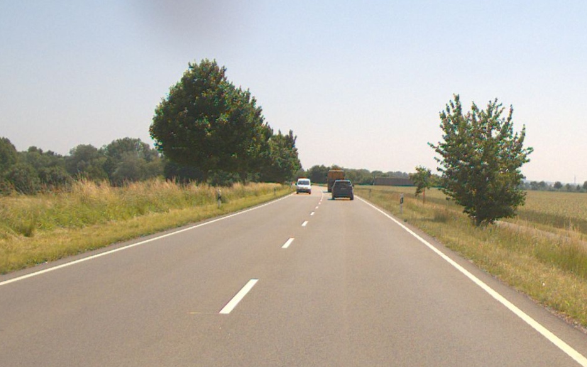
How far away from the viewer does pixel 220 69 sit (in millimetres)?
64702

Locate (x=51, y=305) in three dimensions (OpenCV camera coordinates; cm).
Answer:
(-299, 144, 1284)

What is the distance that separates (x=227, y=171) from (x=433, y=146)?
22.4 metres

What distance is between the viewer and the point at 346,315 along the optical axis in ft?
39.2

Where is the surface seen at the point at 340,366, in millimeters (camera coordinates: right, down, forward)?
(401, 1480, 8606)

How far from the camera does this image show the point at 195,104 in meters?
68.0

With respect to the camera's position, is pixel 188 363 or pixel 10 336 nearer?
pixel 188 363

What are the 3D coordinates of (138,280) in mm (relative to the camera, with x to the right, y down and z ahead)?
(-2399, 1442, 16005)

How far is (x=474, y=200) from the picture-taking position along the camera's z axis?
1761 inches

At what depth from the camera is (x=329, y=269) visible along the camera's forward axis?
18036mm

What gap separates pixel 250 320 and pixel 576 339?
3658 mm

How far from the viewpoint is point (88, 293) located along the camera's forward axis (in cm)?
1423

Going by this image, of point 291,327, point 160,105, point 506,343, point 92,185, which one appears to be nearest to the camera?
point 506,343

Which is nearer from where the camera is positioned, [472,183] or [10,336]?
[10,336]

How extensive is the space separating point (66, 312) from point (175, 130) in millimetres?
52140

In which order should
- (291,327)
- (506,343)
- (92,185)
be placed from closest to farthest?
1. (506,343)
2. (291,327)
3. (92,185)

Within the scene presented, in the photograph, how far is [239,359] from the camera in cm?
897

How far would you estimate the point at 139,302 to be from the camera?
13.2 metres

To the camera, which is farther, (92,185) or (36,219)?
(92,185)

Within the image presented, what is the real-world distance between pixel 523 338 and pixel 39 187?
61.1 ft

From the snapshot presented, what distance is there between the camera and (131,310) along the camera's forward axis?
12338 millimetres

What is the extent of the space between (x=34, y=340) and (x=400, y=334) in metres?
3.63

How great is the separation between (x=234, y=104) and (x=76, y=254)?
44.6 meters
